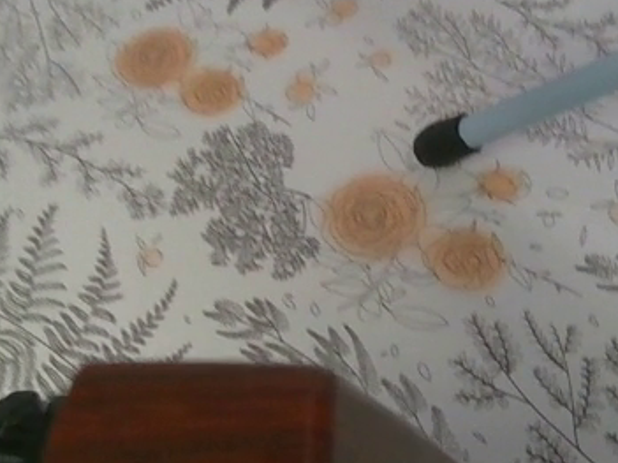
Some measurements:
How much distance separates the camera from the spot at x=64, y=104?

From the viewpoint of this photo, the spot at x=64, y=104 is 365 millimetres away.

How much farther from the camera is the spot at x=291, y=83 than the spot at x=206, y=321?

How much farther the spot at x=291, y=83 is than the spot at x=206, y=321 from the camera: 61 millimetres.

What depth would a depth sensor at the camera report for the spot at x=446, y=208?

As far as I can tell, the spot at x=446, y=208 is 306 millimetres from the camera.

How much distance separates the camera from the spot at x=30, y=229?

The z-distance from the camera to the spot at x=30, y=229 is 328 millimetres.

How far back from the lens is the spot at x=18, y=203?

The photo places the spot at x=18, y=203 at a depth of 336 millimetres.

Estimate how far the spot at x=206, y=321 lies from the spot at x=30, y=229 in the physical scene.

A string stretched from the spot at x=30, y=229 to the spot at x=206, y=321 would measure 94 millimetres.

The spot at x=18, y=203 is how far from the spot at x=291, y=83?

The segment joining the spot at x=291, y=83 and the spot at x=18, y=203 has a length of 133 millimetres.

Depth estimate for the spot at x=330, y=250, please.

From the lens, the spot at x=330, y=250 is about 303 millimetres away.

